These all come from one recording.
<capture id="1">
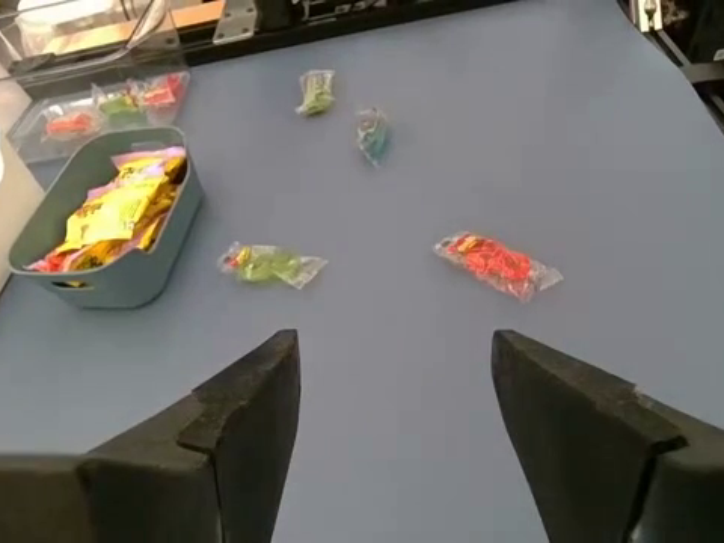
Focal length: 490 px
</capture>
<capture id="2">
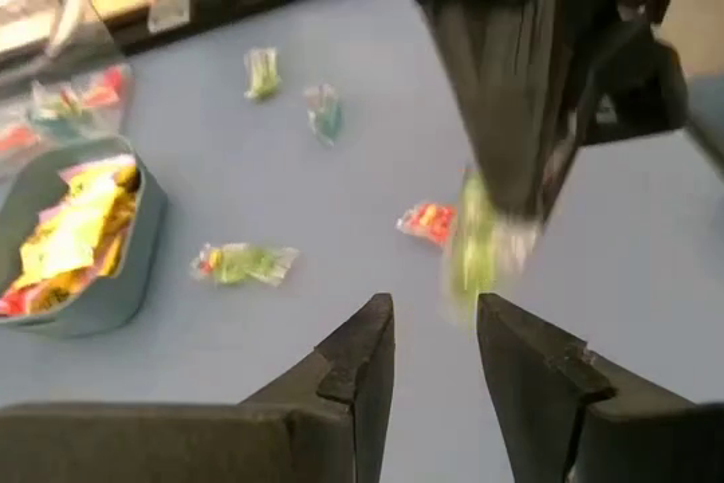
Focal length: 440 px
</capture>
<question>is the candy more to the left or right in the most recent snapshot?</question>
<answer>left</answer>
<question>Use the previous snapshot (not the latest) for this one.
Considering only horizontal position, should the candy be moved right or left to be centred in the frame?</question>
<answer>left</answer>
